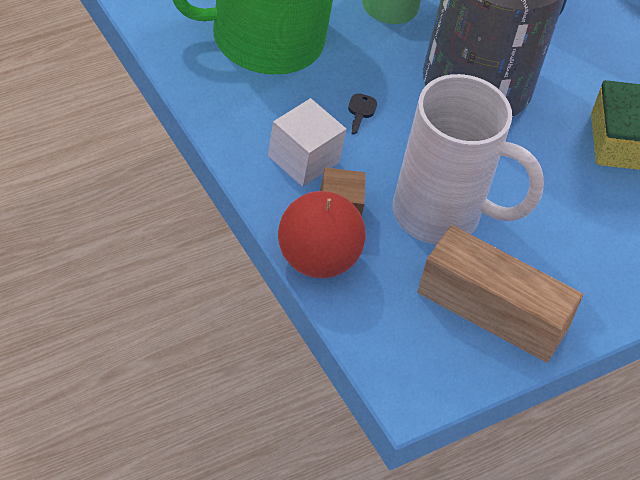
Looking through the camera, the mug at <456, 167> is about 4 feet away.
The photo places the cube at <306, 142> at a depth of 4 feet.
The range from the camera to the key at <361, 109> is 4 feet.
Pixel <208, 237> appears at a camera distance of 7 feet.
Of pixel <502, 272> and pixel <3, 54>, the one in front from the camera's view is pixel <502, 272>.
